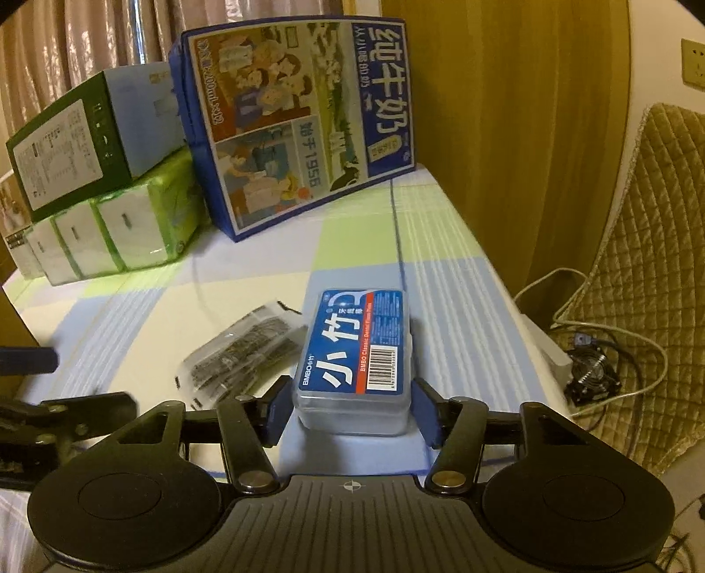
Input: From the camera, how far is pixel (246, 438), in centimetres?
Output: 7.3
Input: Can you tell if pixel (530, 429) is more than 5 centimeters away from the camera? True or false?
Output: True.
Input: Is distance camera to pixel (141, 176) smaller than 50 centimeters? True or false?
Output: True.
